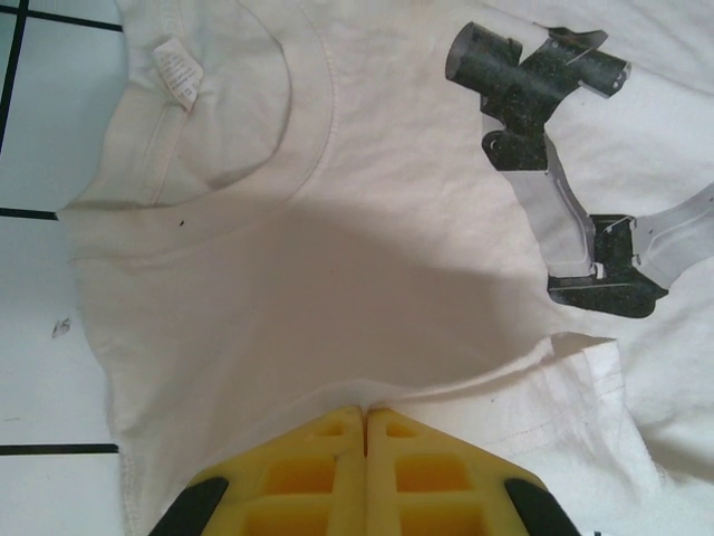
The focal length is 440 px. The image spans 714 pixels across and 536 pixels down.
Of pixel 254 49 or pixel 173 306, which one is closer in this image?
pixel 173 306

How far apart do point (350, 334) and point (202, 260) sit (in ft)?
0.262

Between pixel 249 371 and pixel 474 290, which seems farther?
pixel 474 290

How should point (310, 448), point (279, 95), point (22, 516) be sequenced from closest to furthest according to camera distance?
point (310, 448)
point (22, 516)
point (279, 95)

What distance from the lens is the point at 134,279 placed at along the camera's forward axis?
20.2 cm

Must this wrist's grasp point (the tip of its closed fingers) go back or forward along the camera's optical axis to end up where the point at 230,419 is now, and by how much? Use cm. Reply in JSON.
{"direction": "forward", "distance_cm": 9.2}

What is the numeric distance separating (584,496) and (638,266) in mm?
146

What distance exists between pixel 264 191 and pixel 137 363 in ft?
0.331

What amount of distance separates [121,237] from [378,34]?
17.6cm

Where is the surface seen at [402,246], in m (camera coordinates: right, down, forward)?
(0.026, -0.013, 0.239)

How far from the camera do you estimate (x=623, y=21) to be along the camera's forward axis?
0.292 m

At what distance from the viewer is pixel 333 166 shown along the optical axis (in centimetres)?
23.6

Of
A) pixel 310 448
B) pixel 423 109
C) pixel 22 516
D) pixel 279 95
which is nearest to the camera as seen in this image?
pixel 310 448

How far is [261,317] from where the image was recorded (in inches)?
8.32

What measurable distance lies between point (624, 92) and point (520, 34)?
0.257ft

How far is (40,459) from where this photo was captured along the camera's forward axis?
0.180 meters

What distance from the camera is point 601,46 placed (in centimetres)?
28.4

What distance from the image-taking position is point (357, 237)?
235 mm

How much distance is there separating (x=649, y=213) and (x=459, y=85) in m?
0.142

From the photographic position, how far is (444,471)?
7.2 centimetres

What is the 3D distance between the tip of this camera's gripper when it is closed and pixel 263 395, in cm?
10.7

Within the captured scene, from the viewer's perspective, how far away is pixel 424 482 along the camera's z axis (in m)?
0.073

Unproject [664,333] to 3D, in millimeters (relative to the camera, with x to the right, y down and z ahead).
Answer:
(181, 37, 255)

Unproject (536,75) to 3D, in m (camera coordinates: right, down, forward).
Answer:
(0.110, -0.118, 0.265)

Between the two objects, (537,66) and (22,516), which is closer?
(22,516)

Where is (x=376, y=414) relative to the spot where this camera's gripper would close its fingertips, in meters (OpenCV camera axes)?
(0.003, -0.006, -0.007)

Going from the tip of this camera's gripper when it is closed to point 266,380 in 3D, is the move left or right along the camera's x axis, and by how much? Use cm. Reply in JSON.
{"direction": "left", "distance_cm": 4.1}
